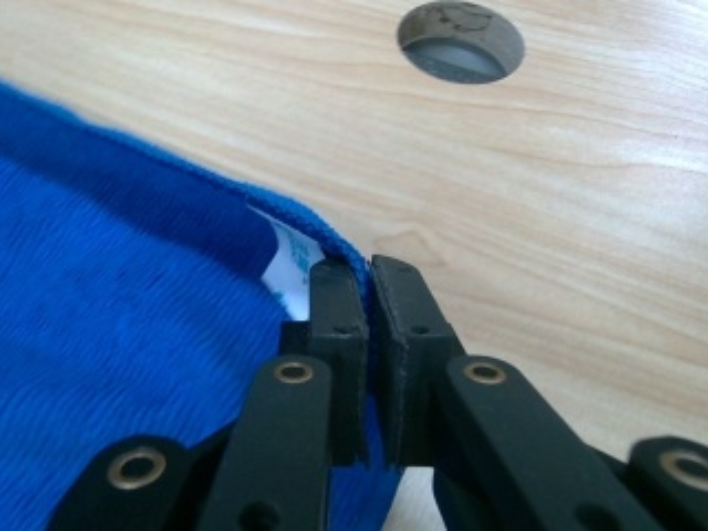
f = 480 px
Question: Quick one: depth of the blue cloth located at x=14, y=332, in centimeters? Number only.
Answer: 10.2

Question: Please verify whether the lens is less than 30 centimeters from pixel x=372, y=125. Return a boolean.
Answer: true

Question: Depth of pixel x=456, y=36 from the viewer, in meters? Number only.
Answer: 0.193

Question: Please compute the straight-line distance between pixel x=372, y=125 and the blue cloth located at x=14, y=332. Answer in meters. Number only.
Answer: 0.123

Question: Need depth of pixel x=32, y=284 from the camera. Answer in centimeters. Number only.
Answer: 11.2

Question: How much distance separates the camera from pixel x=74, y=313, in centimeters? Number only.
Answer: 10.8

